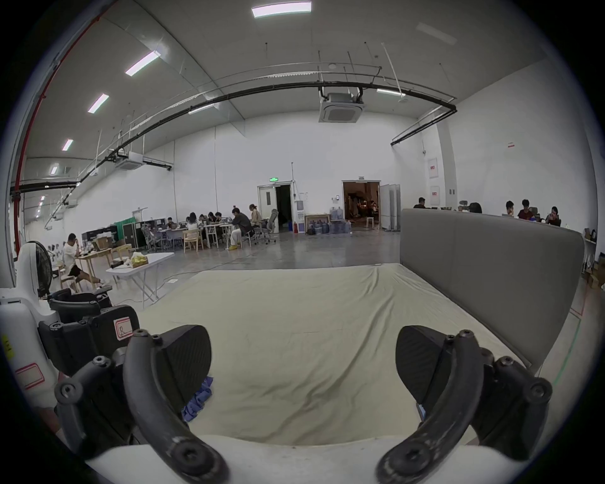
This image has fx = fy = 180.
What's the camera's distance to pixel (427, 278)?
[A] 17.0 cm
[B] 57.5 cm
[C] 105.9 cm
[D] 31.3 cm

C

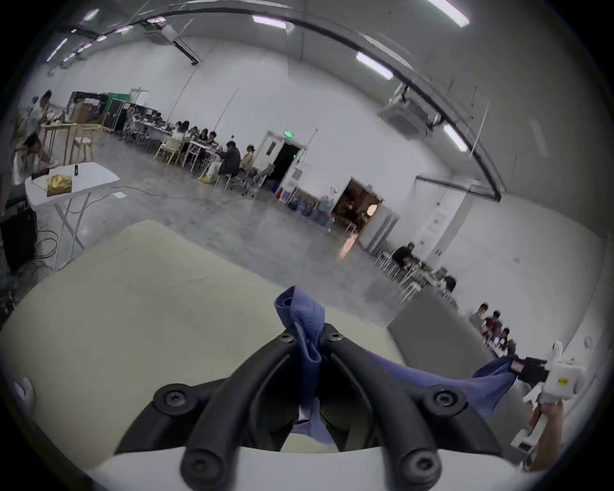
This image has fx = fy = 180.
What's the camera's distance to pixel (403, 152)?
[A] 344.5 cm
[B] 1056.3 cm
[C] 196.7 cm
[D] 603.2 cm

D

